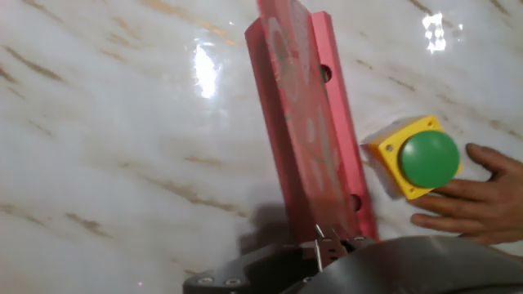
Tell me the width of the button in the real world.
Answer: 0.060 meters
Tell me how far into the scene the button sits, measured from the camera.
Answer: 0.377 meters
